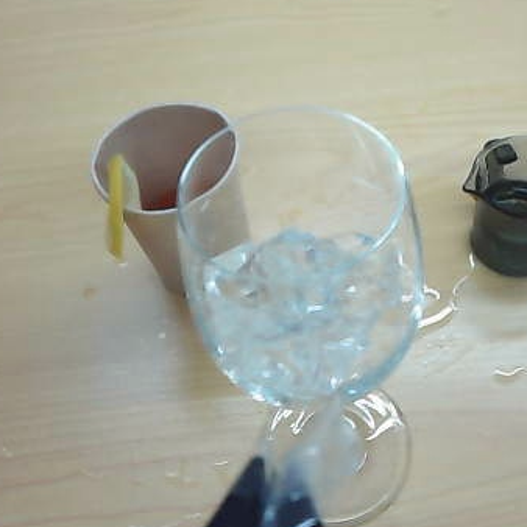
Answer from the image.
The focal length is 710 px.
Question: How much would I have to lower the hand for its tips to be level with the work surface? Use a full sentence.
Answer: The tool tip's height over the work surface is 251 mm.

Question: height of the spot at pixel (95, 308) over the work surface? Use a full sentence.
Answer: Relative to the work surface, the height of the spot at pixel (95, 308) is 0 mm.

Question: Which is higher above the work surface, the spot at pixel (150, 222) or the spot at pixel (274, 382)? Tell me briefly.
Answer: The one that's higher is the spot at pixel (274, 382).

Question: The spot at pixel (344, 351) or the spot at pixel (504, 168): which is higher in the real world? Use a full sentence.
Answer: Of the spot at pixel (344, 351) and the spot at pixel (504, 168), the spot at pixel (344, 351) is higher.

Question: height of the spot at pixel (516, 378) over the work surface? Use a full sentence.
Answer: Relative to the work surface, the height of the spot at pixel (516, 378) is 0 mm.

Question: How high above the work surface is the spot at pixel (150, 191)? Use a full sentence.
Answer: The spot at pixel (150, 191) is 49 mm above the work surface.

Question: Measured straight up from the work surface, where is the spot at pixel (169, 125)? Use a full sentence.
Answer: Measured up from the work surface, the spot at pixel (169, 125) is at 83 mm.

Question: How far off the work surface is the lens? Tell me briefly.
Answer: The lens's height over the work surface is 348 mm.

